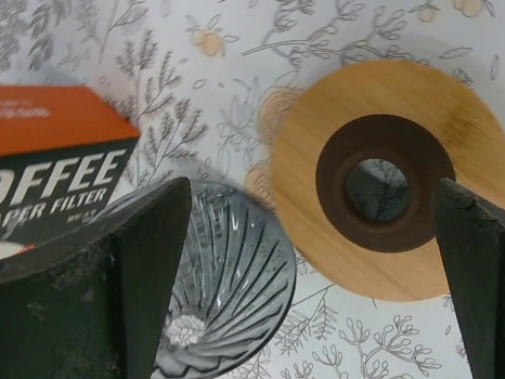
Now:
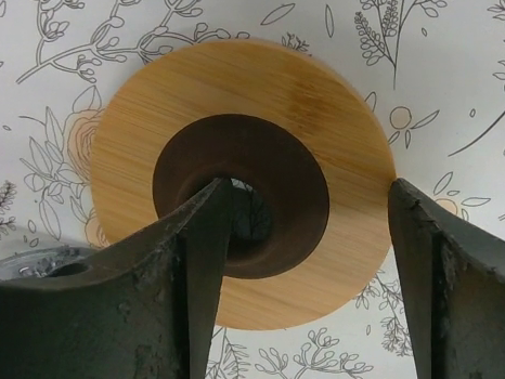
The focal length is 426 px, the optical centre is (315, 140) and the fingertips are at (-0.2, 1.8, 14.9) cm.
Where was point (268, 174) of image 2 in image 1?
[417, 169]
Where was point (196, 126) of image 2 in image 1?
[370, 118]
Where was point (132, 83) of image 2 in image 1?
[333, 75]
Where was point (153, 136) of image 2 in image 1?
[334, 118]
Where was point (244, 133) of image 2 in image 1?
[405, 133]
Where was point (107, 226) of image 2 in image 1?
[272, 176]
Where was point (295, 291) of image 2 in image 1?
[401, 271]
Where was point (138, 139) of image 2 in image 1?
[322, 117]
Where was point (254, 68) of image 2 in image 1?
[429, 86]
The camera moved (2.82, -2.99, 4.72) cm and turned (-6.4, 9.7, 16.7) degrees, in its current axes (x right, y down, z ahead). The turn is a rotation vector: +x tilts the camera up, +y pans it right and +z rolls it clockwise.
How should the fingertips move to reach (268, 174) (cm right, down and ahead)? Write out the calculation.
Match in image 1: (417, 169)
Lens distortion: small
Without the rotation = (417, 169) rotated by (6.4, -9.7, -16.7) degrees = (341, 102)
Parallax in x = 341 - 268 = 73 px
Pixels from centre = 341 - 315 = 26 px
Depth = (focal length * move right - pixels from centre * move ahead) / parallax = (426 * 2.82 - 26 * 4.72) / 73 = (1201.32 - 122.72) / 73 = 1078.6 / 73 = 14.8 cm
Right of the camera = (x - centre x) * depth / focal length = (268 - 315) * 14.8 / 426 = -1.6 cm
Down from the camera = (y - centre y) * depth / focal length = (174 - 140) * 14.8 / 426 = 1.2 cm
From the fingertips = (right, down, depth) - fingertips = (-1.6, 1.2, 14.8) - (-0.2, 1.8, 14.9) = (-1.4, -0.6, -0.1) cm
If I closed now, would that point be between the fingertips? yes
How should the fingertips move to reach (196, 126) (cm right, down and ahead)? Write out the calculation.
Match in image 1: (370, 118)
Lens distortion: small
Without the rotation = (370, 118) rotated by (6.4, -9.7, -16.7) degrees = (283, 66)
Parallax in x = 283 - 196 = 87 px
Pixels from centre = 283 - 315 = -32 px
Depth = (focal length * move right - pixels from centre * move ahead) / parallax = (426 * 2.82 - (-32) * 4.72) / 87 = (1201.32 - (-151.04)) / 87 = 1352.36 / 87 = 15.5 cm
Right of the camera = (x - centre x) * depth / focal length = (196 - 315) * 15.5 / 426 = -4.3 cm
Down from the camera = (y - centre y) * depth / focal length = (126 - 140) * 15.5 / 426 = -0.5 cm
From the fingertips = (right, down, depth) - fingertips = (-4.3, -0.5, 15.5) - (-0.2, 1.8, 14.9) = (-4.1, -2.3, 0.6) cm
If I closed now, would that point be between the fingertips? no
